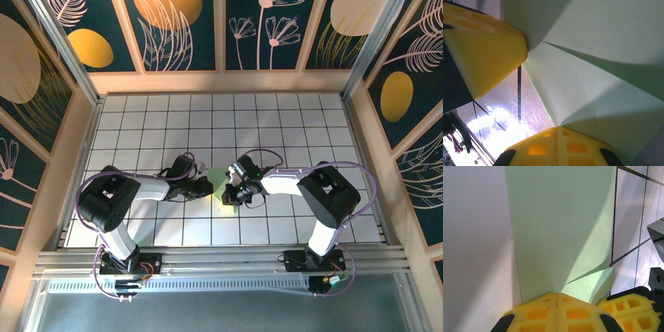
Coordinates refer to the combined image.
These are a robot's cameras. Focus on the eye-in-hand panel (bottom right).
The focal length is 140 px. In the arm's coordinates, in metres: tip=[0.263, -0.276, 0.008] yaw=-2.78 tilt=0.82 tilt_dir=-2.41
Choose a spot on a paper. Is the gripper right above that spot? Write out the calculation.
Paper: at (560, 224)
Going straight down, the gripper lands at: (553, 298)
Offset right in the image ≈ 0.006 m
Offset up in the image ≈ 0.050 m
Image right, in the arm's axes = (cos(yaw), sin(yaw)) = (cos(-2.78), sin(-2.78)) = (-0.935, -0.354)
Image up, in the arm's axes = (-sin(yaw), cos(yaw)) = (0.354, -0.935)
Move = offset right × image right + offset up × image up = 0.006 × (-0.935, -0.354) + 0.050 × (0.354, -0.935) = (0.012, -0.049) m
Goal = tip + move = (0.263, -0.276) + (0.012, -0.049) = (0.275, -0.325) m
Length of the move = √(0.012² + (-0.049)²) = 0.050 m
Lined up (within 0.02 m)? 0.050 ≥ 0.02, so no
